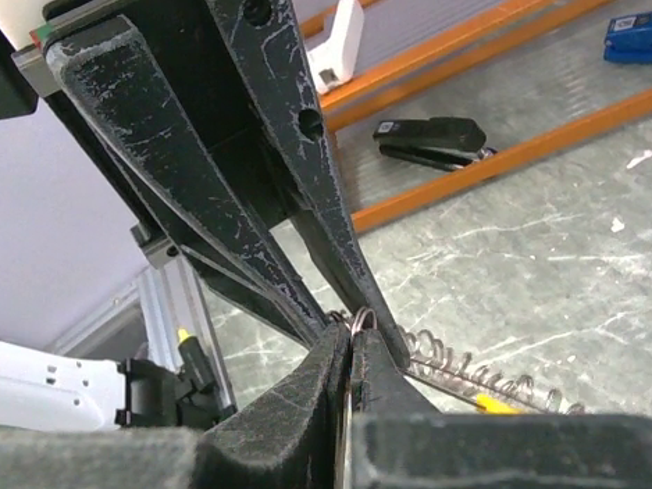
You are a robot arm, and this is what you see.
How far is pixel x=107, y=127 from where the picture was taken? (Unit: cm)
14 cm

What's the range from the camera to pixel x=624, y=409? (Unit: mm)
417 mm

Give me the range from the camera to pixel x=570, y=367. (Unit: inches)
18 in

